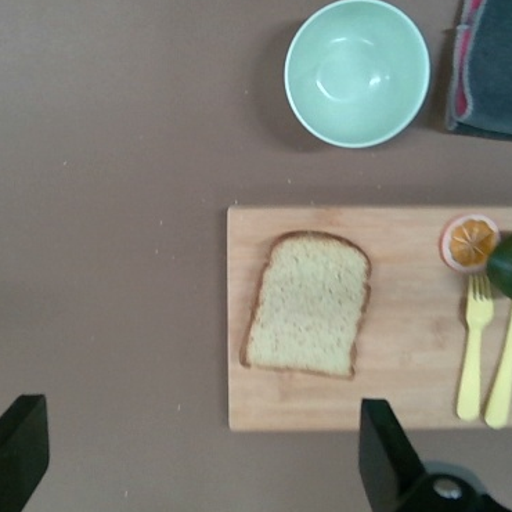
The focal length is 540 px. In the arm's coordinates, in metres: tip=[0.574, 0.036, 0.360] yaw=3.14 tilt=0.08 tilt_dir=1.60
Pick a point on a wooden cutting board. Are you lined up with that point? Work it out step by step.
Wooden cutting board: at (411, 339)
Going straight down, the gripper lands at: (228, 204)
Gap right in the image ~ 0.182 m
Gap up in the image ~ -0.140 m
Image right, in the arm's axes = (cos(yaw), sin(yaw)) = (cos(3.14), sin(3.14)) = (-1.000, 0.002)
Image up, in the arm's axes = (-sin(yaw), cos(yaw)) = (-0.002, -1.000)
Move = gap right * image right + gap up * image up = 0.182 * (-1.000, 0.002) + (-0.140) * (-0.002, -1.000) = (-0.182, 0.140) m
Target = tip + move = (0.574, 0.036) + (-0.182, 0.140) = (0.392, 0.176) m
Length of the move = sqrt((-0.182)**2 + 0.140**2) = 0.230 m
Lined up (within 0.02 m)? 0.230 >= 0.02, so no
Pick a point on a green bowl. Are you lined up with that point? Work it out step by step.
Green bowl: at (356, 68)
Going straight down, the gripper lands at: (228, 204)
Gap right in the image ~ 0.118 m
Gap up in the image ~ 0.124 m
Image right, in the arm's axes = (cos(yaw), sin(yaw)) = (cos(3.14), sin(3.14)) = (-1.000, 0.002)
Image up, in the arm's axes = (-sin(yaw), cos(yaw)) = (-0.002, -1.000)
Move = gap right * image right + gap up * image up = 0.118 * (-1.000, 0.002) + 0.124 * (-0.002, -1.000) = (-0.118, -0.124) m
Target = tip + move = (0.574, 0.036) + (-0.118, -0.124) = (0.456, -0.088) m
Length of the move = sqrt((-0.118)**2 + (-0.124)**2) = 0.171 m
Lined up (within 0.02 m)? 0.171 >= 0.02, so no
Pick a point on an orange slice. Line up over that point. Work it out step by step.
Orange slice: at (469, 238)
Going straight down, the gripper lands at: (228, 204)
Gap right in the image ~ 0.230 m
Gap up in the image ~ -0.034 m
Image right, in the arm's axes = (cos(yaw), sin(yaw)) = (cos(3.14), sin(3.14)) = (-1.000, 0.002)
Image up, in the arm's axes = (-sin(yaw), cos(yaw)) = (-0.002, -1.000)
Move = gap right * image right + gap up * image up = 0.230 * (-1.000, 0.002) + (-0.034) * (-0.002, -1.000) = (-0.230, 0.034) m
Target = tip + move = (0.574, 0.036) + (-0.230, 0.034) = (0.344, 0.070) m
Length of the move = sqrt((-0.230)**2 + 0.034**2) = 0.232 m
Lined up to begin with (within 0.02 m)? 0.232 >= 0.02, so no
